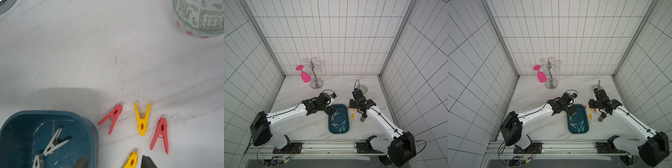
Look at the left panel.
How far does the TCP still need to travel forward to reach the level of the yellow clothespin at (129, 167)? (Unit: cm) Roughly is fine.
approximately 7 cm
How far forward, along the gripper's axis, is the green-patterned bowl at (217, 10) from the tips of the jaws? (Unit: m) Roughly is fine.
approximately 0.19 m
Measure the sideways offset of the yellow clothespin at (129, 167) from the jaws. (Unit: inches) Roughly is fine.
right 1 in
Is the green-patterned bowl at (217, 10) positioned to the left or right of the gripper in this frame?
right
